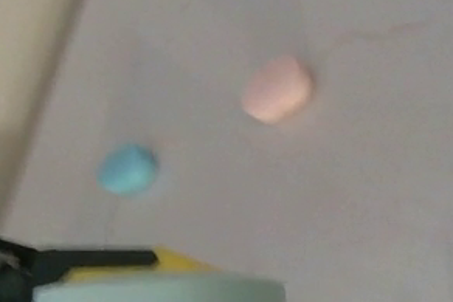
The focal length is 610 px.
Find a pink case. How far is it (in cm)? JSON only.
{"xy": [280, 88], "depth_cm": 47.4}
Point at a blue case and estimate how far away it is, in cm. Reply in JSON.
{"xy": [128, 167], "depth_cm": 56.4}
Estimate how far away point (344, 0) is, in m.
0.488
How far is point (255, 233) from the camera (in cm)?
48.4
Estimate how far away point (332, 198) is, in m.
0.447
